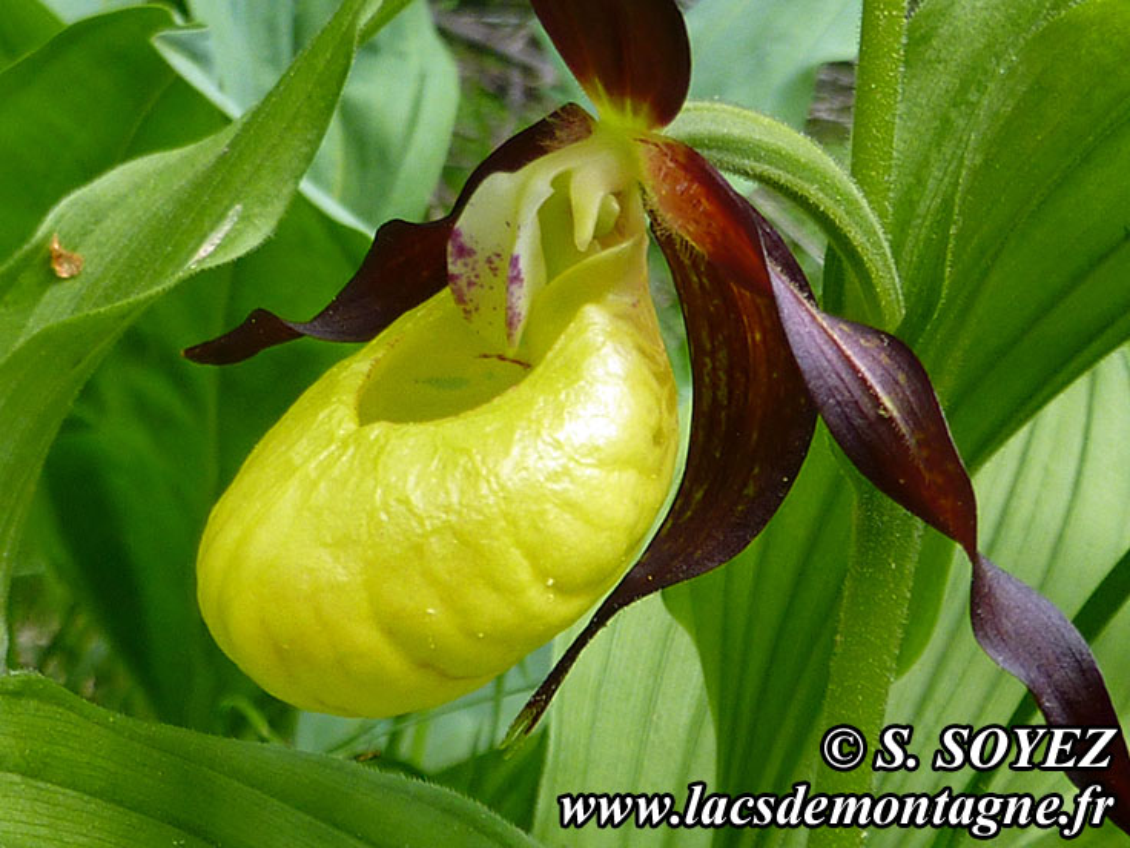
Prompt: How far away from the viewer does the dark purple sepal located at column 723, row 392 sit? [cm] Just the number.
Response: 12.6

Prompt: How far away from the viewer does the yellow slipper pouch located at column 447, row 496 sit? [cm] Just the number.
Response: 11.4

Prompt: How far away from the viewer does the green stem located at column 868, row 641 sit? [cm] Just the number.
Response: 13.2

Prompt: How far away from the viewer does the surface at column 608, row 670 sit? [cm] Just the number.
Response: 16.3

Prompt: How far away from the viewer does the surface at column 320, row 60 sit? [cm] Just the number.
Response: 11.4

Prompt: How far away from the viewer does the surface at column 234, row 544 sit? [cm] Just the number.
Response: 11.5

